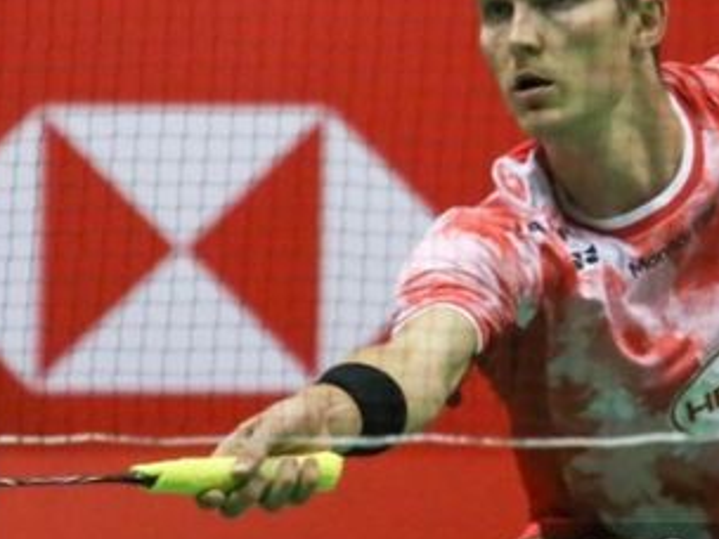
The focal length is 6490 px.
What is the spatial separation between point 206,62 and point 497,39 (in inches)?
214

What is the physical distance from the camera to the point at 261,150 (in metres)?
16.6

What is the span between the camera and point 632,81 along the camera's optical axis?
11.2 metres

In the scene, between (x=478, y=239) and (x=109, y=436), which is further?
(x=109, y=436)

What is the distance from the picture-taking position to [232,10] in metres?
16.6

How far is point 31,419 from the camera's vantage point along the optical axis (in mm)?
16247

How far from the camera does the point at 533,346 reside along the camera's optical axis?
36.5 ft

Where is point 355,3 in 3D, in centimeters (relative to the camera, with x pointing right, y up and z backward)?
(-1, 68, -1669)

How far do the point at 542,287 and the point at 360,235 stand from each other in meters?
5.66

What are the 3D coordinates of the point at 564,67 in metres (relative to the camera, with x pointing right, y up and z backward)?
(0.35, 0.34, -11.01)

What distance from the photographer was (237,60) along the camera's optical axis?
1662 centimetres

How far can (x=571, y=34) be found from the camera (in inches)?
440

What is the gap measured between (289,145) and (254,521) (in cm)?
232

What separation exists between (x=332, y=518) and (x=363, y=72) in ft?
7.77

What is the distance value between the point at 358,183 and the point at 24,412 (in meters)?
1.06

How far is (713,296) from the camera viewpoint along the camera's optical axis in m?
11.2

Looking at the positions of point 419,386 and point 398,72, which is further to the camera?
point 398,72

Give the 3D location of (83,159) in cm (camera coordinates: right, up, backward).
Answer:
(-70, 28, -1647)

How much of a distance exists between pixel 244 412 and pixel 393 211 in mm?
695

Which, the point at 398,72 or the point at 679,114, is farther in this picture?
the point at 398,72

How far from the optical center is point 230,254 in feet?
54.3
